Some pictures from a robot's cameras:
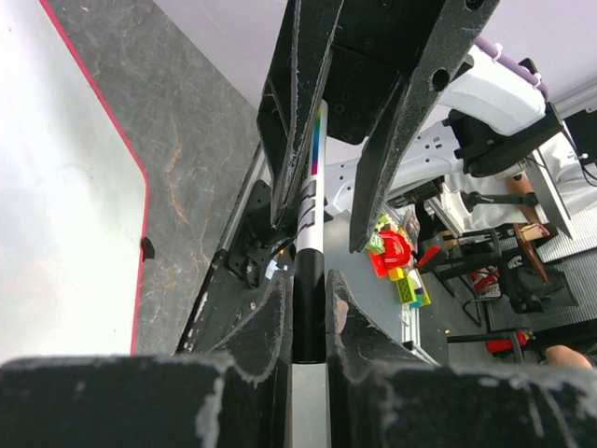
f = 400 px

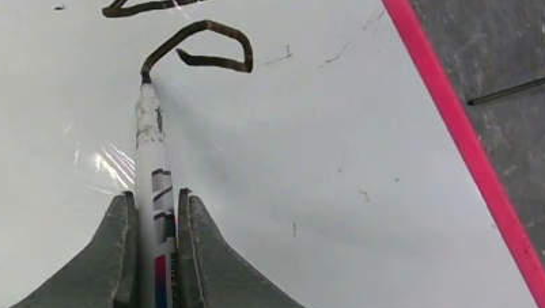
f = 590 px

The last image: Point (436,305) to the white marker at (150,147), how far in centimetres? approximately 10.3 centimetres
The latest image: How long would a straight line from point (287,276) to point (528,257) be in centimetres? approximately 7.1 centimetres
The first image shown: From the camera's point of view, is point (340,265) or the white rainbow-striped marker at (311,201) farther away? point (340,265)
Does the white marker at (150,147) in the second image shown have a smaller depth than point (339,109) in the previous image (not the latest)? yes
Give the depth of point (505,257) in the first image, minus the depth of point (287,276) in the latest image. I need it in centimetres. 368.2 centimetres
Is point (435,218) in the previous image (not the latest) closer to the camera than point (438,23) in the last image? no
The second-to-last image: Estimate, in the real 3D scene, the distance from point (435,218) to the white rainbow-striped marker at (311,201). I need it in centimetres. approximately 147.1 centimetres
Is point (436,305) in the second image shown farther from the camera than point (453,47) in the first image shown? yes
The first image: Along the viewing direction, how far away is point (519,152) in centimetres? approximately 47.4 centimetres
